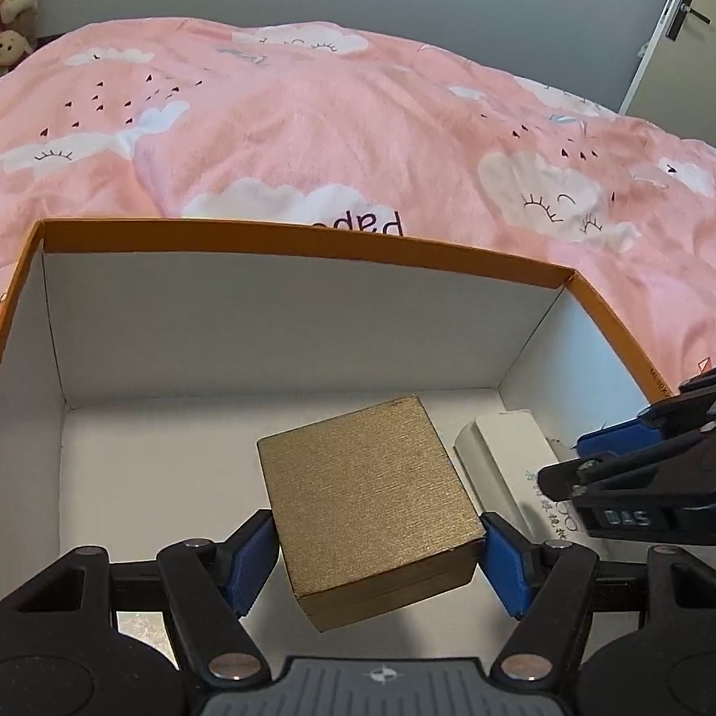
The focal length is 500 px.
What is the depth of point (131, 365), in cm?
23.1
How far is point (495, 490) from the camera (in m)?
0.276
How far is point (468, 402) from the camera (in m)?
0.339
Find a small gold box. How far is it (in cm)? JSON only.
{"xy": [374, 516], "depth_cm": 13.5}
